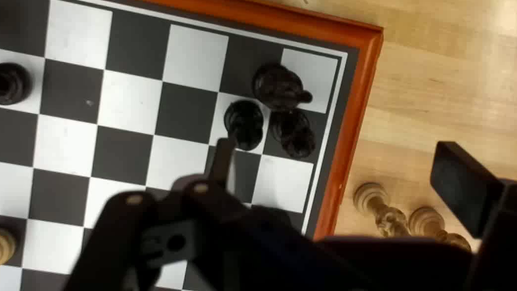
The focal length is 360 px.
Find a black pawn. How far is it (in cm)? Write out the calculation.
Position in the image: (279, 91)
Edge pixels: (268, 107), (293, 72)
Apparent size = √((293 - 268)² + (107 - 72)²) = 43 px
Physical size ≈ 2.6 cm
Distance from the camera = focal length × physical size / apparent size = 360 × 2.6 / 43 = 21.8 cm
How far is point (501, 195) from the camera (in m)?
0.116
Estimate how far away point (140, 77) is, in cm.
25.2
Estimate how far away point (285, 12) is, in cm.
25.5
